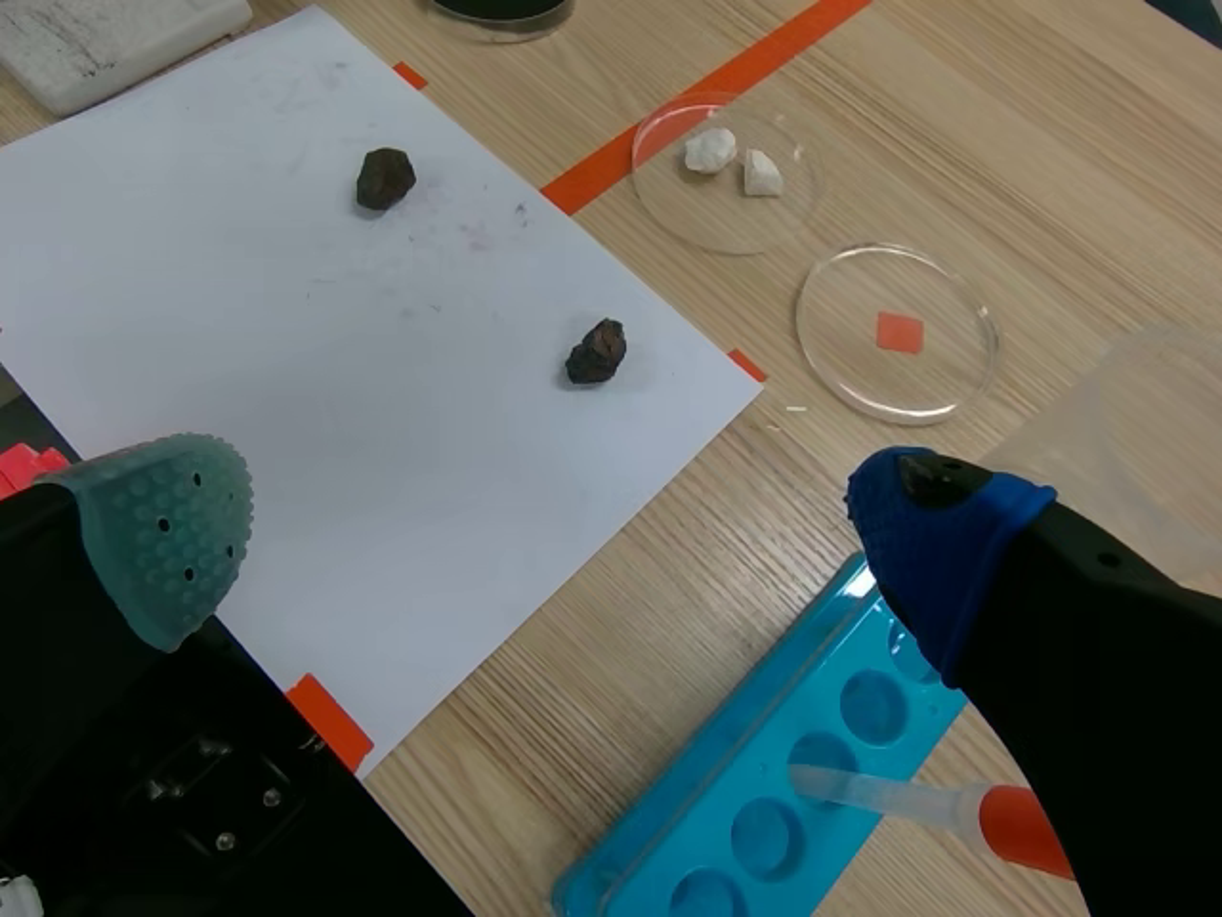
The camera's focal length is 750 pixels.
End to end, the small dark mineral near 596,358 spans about 2.9 centimeters.
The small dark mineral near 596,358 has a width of 1.9 centimeters.
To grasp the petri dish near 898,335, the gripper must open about 9.6 centimeters.
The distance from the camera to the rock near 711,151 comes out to 35.8 centimeters.
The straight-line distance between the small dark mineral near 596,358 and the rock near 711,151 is 13.0 centimeters.
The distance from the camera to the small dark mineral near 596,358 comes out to 30.5 centimeters.
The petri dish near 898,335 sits 35.0 centimeters from the camera.
